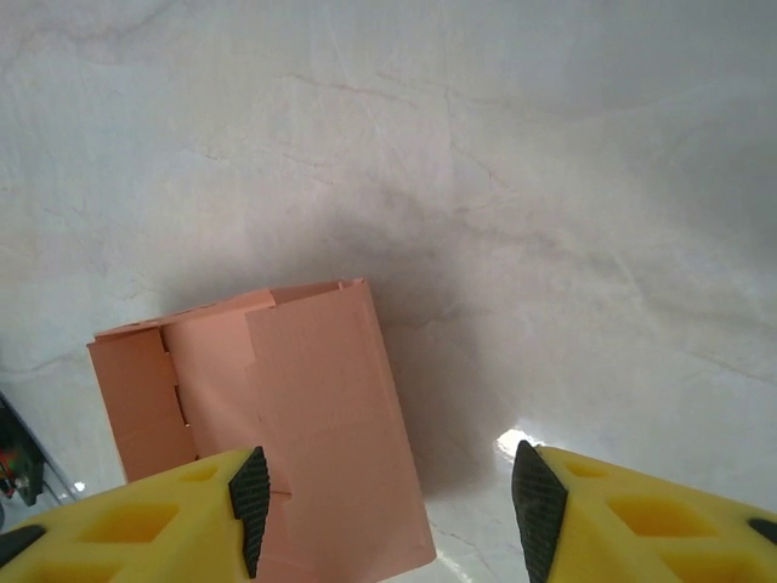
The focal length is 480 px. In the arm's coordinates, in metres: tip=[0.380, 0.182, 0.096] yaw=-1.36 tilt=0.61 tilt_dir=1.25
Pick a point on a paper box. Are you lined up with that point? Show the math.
Paper box: pixel (279, 369)
Where the gripper would land if lowered straight down: (515, 361)
Gap right in the picture ≈ -0.059 m
Gap up in the picture ≈ 0.001 m
Picture right, in the arm's axes = (cos(yaw), sin(yaw)) = (cos(-1.36), sin(-1.36)) = (0.209, -0.978)
Picture up, in the arm's axes = (-sin(yaw), cos(yaw)) = (0.978, 0.209)
Move = gap right × picture right + gap up × picture up = -0.059 × (0.209, -0.978) + 0.001 × (0.978, 0.209) = (-0.011, 0.058) m
New position = tip + move = (0.380, 0.182) + (-0.011, 0.058) = (0.369, 0.240) m
Length of the move = √((-0.011)² + 0.058²) = 0.059 m
Lined up (within 0.02 m)? 0.059 ≥ 0.02, so no
